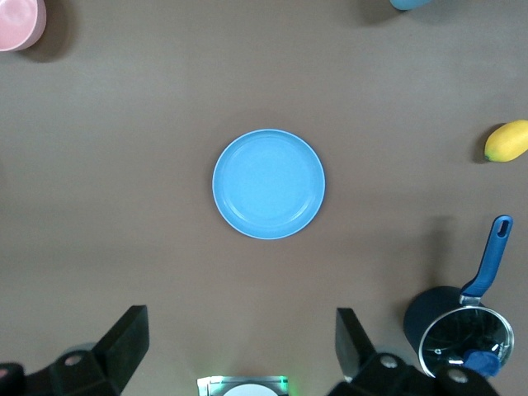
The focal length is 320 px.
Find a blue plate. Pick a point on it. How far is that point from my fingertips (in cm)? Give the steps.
Where the fingertips would meet: at (245, 315), depth ≈ 16.4 cm
Blue plate: at (269, 184), depth ≈ 58.2 cm
Ahead = object depth - fingertip depth = 58.2 - 16.4 = 41.8 cm
Right of the fingertips ≈ 1.7 cm
Down from the fingertips ≈ -8.7 cm
Total distance = √(ahead² + right² + down²) = √(41.8² + 1.7² + (-8.7)²) = 42.7 cm
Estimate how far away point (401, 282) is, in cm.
63.7
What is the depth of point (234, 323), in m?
0.652
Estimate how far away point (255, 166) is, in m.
0.574
